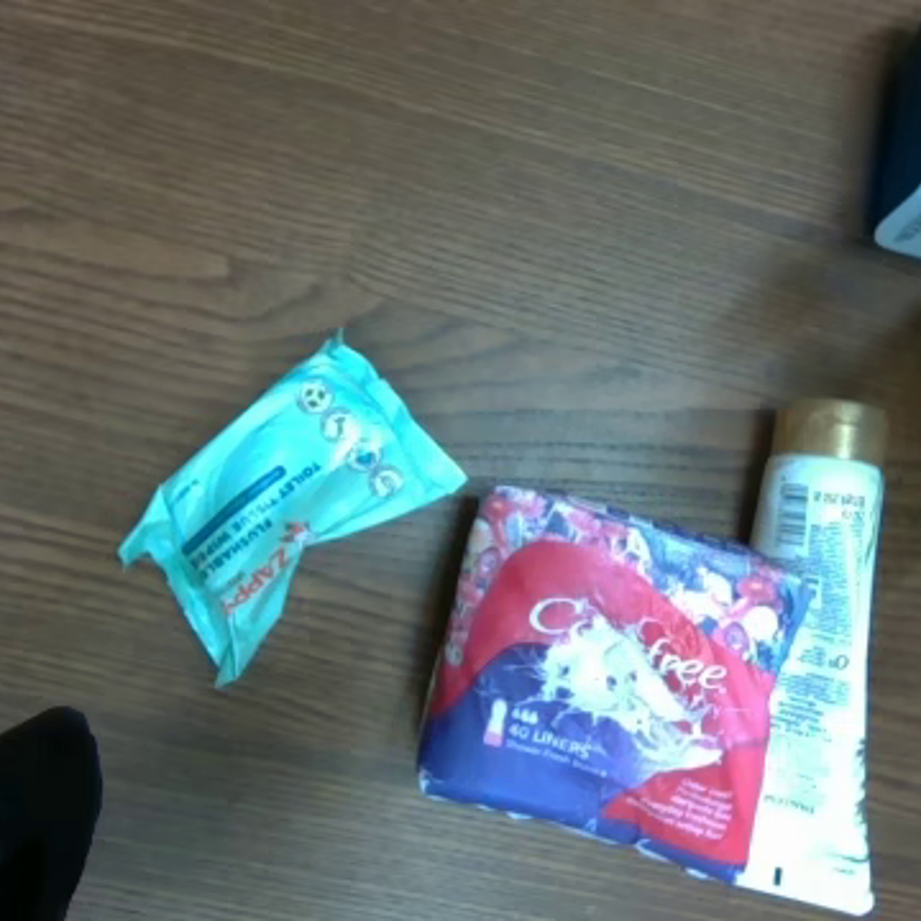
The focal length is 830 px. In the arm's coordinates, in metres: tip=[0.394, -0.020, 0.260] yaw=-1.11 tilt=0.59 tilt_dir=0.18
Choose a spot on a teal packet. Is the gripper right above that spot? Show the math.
Teal packet: pixel (323, 461)
Where the gripper would land: (397, 606)
Offset right in the picture: about -0.031 m
Offset up in the picture: about 0.058 m
Picture right, in the arm's axes = (cos(yaw), sin(yaw)) = (cos(-1.11), sin(-1.11)) = (0.445, -0.896)
Picture up, in the arm's axes = (-sin(yaw), cos(yaw)) = (0.896, 0.445)
Move = offset right * picture right + offset up * picture up = -0.031 * (0.445, -0.896) + 0.058 * (0.896, 0.445) = (0.038, 0.054) m
Goal = tip + move = (0.394, -0.020) + (0.038, 0.054) = (0.432, 0.034) m
Distance to move = sqrt(0.038^2 + 0.054^2) = 0.066 m
Lined up (within 0.02 m)? 0.066 >= 0.02, so no
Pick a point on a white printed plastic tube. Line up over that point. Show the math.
White printed plastic tube: pixel (825, 474)
Where the gripper would land: (397, 606)
Offset right in the picture: about 0.170 m
Offset up in the picture: about 0.056 m
Picture right, in the arm's axes = (cos(yaw), sin(yaw)) = (cos(-1.11), sin(-1.11)) = (0.445, -0.896)
Picture up, in the arm's axes = (-sin(yaw), cos(yaw)) = (0.896, 0.445)
Move = offset right * picture right + offset up * picture up = 0.170 * (0.445, -0.896) + 0.056 * (0.896, 0.445) = (0.126, -0.127) m
Goal = tip + move = (0.394, -0.020) + (0.126, -0.127) = (0.520, -0.147) m
Distance to move = sqrt(0.126^2 + (-0.127)^2) = 0.179 m
Lined up to begin with (within 0.02 m)? 0.179 >= 0.02, so no
